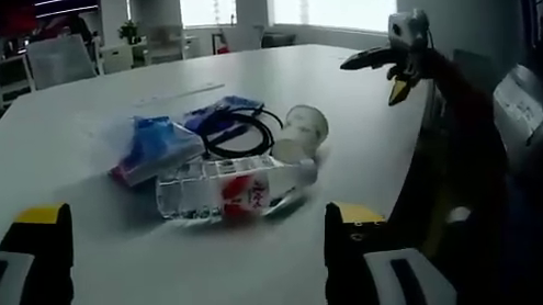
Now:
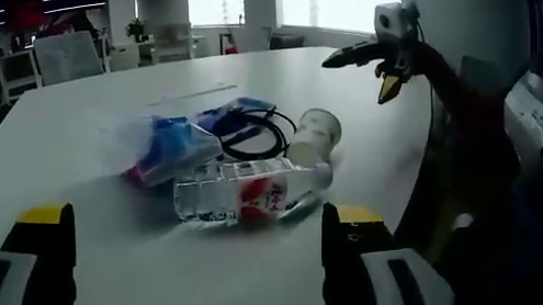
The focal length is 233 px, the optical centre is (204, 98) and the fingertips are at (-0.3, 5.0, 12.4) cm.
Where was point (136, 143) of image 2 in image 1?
[119, 143]
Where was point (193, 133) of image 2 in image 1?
[175, 132]
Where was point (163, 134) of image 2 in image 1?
[144, 134]
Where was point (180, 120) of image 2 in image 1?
[161, 119]
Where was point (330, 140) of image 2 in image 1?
[316, 137]
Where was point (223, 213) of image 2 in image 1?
[206, 210]
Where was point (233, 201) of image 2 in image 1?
[214, 198]
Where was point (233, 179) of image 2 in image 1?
[214, 177]
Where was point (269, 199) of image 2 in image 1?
[251, 196]
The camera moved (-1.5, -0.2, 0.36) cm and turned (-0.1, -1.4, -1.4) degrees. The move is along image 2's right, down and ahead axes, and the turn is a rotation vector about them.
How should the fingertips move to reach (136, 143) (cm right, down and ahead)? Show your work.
Match in image 1: (119, 143)
Lens distortion: too large to triangulate
Estimated depth ≈ 22.8 cm
Right of the camera ≈ -7.0 cm
Down from the camera ≈ 4.5 cm
From the fingertips = (right, down, depth) - fingertips = (-7.0, 4.5, 22.8) - (-0.3, 5.0, 12.4) = (-6.7, -0.5, 10.4) cm
Is that point where the fingertips would close? no
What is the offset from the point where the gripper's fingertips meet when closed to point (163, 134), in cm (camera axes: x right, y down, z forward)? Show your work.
Match in image 1: (144, 134)
Lens distortion: too large to triangulate
Estimated depth ≈ 23.0 cm
Right of the camera ≈ -4.2 cm
Down from the camera ≈ 3.6 cm
From the fingertips = (right, down, depth) - fingertips = (-4.2, 3.6, 23.0) - (-0.3, 5.0, 12.4) = (-3.9, -1.4, 10.6) cm
Is that point where the fingertips would close? no
